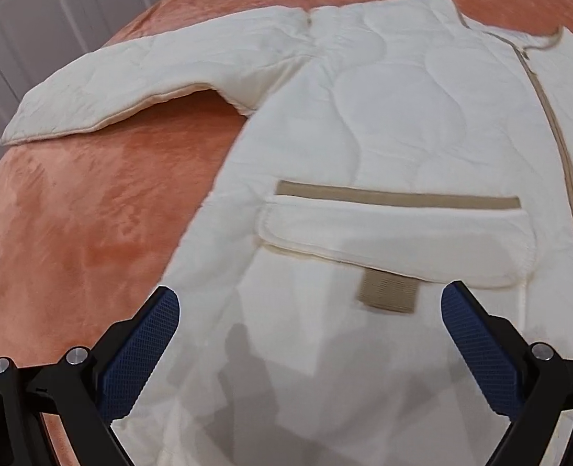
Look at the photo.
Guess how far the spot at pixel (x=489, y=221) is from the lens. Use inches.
5.9 in
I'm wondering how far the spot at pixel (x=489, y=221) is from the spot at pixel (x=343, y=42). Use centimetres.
20.4 cm
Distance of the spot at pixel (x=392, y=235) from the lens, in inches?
6.1 in
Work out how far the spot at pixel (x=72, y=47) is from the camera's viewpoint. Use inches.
32.2 in
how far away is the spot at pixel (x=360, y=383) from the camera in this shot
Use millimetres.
118 mm
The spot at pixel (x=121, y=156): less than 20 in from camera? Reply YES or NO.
YES
